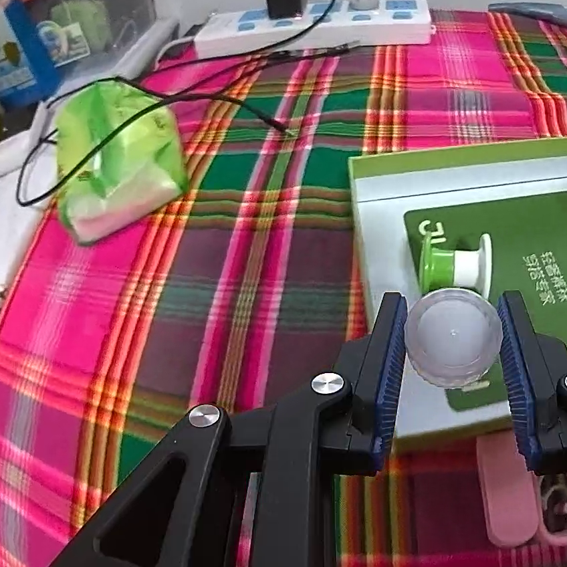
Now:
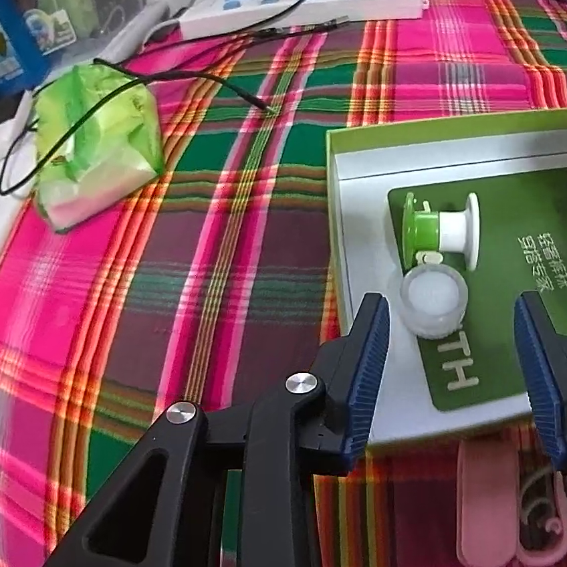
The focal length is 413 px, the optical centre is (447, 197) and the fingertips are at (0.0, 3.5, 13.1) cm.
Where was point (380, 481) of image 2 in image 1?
[403, 474]
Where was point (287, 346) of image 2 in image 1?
[316, 354]
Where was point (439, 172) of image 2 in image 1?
[452, 195]
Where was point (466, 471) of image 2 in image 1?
[486, 461]
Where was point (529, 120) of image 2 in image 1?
[535, 148]
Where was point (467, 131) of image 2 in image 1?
[479, 158]
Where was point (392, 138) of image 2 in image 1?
[409, 165]
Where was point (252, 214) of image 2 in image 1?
[277, 233]
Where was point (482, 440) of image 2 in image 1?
[498, 435]
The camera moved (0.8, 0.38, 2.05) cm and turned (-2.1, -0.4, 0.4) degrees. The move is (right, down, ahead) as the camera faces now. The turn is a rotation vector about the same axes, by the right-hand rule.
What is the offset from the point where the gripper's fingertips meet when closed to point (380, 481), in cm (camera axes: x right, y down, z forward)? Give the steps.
Match in image 1: (403, 474)
Lens distortion: too large to triangulate
Depth ≈ 12.3 cm
Right of the camera ≈ -2.5 cm
Down from the camera ≈ 10.3 cm
Offset = (right, down, depth) - fingertips = (-2.5, 10.3, 12.3) - (0.0, 3.5, 13.1) = (-2.5, 6.8, -0.8) cm
If I closed now, would that point be between the fingertips? no
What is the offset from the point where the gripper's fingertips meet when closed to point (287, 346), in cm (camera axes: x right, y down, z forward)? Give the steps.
Match in image 1: (316, 354)
Lens distortion: too large to triangulate
Depth ≈ 15.6 cm
Right of the camera ≈ -6.7 cm
Down from the camera ≈ 6.2 cm
Offset = (right, down, depth) - fingertips = (-6.7, 6.2, 15.6) - (0.0, 3.5, 13.1) = (-6.7, 2.7, 2.5) cm
If I closed now, would that point be between the fingertips? no
